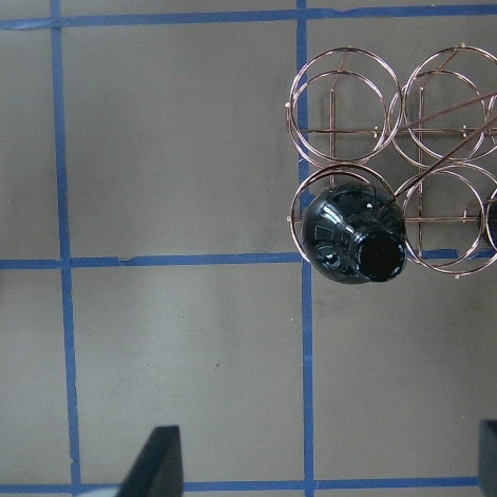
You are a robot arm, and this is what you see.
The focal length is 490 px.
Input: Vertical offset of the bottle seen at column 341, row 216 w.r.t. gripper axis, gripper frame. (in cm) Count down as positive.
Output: -6.7
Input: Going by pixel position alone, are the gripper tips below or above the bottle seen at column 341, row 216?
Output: below
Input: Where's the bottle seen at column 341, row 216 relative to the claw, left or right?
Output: right
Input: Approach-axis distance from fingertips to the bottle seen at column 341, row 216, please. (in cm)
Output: 16.3
